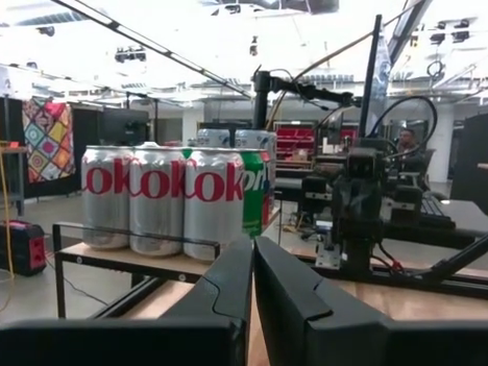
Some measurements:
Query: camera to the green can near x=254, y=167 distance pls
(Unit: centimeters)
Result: 42.6
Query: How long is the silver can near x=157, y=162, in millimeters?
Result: 119
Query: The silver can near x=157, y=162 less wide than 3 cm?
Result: nope
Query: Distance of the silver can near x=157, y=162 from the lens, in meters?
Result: 0.361
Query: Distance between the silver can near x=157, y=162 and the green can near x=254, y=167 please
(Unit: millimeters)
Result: 127
